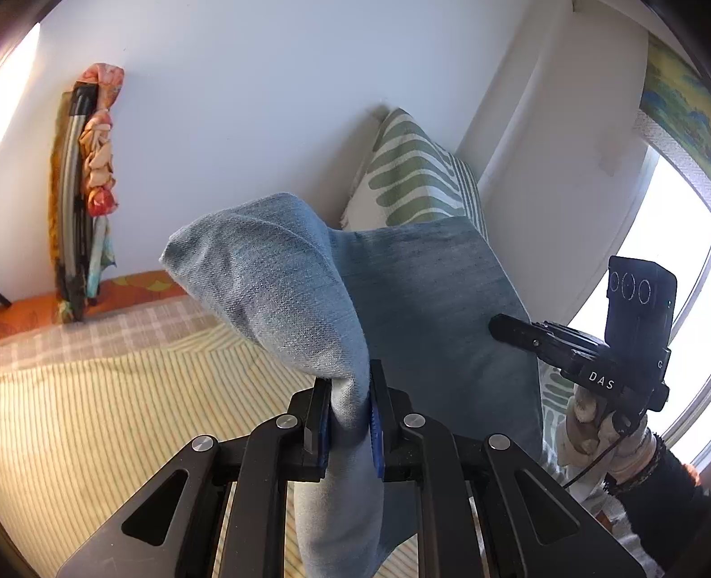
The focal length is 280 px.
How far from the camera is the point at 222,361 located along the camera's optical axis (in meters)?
0.330

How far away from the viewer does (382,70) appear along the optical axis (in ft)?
1.536

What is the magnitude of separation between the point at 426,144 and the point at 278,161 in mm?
337

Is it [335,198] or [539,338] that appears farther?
[335,198]

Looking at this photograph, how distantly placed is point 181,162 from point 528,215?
140.2cm

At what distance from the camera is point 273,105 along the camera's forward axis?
14.88 inches

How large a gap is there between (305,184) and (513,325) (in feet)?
1.654

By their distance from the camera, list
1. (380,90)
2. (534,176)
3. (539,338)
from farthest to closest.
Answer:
1. (534,176)
2. (380,90)
3. (539,338)

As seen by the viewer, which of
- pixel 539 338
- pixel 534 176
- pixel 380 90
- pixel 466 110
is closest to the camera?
pixel 539 338

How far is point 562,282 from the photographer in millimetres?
1149

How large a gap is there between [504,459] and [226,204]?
1.692 ft

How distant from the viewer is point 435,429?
0.074 meters

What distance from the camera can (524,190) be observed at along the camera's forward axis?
1115mm

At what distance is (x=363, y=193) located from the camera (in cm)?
59.3

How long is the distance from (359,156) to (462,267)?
0.514 meters

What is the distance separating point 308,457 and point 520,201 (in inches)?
56.85

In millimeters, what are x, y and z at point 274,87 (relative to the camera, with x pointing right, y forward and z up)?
(-131, 354, 333)

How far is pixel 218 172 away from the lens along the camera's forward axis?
0.391 meters

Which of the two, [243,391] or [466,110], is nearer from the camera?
[243,391]

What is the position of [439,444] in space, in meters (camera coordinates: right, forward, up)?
(0.024, 0.067, -0.044)

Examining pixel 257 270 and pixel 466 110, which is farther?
pixel 466 110

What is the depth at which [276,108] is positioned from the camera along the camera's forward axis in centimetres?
38.7

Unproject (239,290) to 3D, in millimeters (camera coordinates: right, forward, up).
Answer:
(-37, 84, 0)
